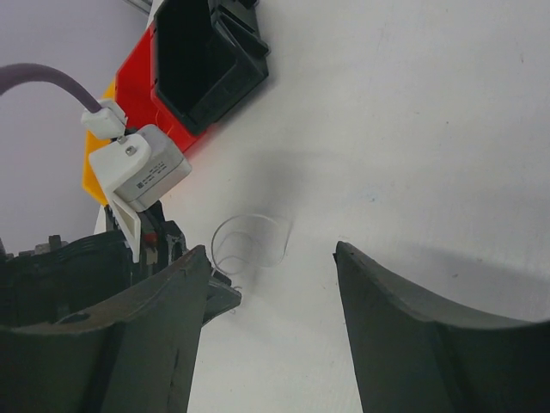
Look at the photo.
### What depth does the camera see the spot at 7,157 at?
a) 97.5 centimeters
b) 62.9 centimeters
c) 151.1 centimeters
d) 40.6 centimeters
b

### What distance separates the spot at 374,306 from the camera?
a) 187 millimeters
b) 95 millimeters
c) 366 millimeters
b

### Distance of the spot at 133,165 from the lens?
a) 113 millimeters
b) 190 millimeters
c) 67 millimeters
b

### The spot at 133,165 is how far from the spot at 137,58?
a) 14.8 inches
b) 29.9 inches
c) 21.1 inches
a

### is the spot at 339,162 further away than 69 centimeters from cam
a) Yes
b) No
b

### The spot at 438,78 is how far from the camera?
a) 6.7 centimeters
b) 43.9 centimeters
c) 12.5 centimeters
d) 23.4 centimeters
d

